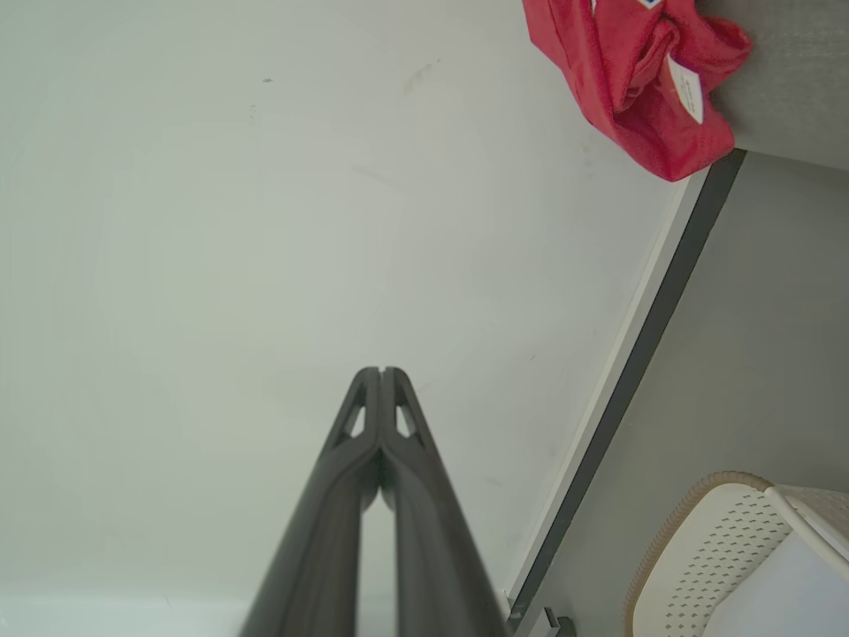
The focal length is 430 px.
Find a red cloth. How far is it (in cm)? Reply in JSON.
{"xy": [610, 42], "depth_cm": 23.0}
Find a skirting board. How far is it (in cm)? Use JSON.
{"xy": [696, 202], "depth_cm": 55.3}
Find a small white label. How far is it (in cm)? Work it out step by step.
Pixel: (684, 78)
Opposite edges: (681, 65), (701, 122)
Size in pixels = sqrt((701 - 681)^2 + (122 - 65)^2) = 60 px
Physical size: about 2.9 cm
Distance from the camera = focal length * physical size / size in pixels = 430 * 2.9 / 60 = 20.8 cm
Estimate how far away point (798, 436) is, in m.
0.457
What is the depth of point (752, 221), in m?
0.536
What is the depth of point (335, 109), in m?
0.492
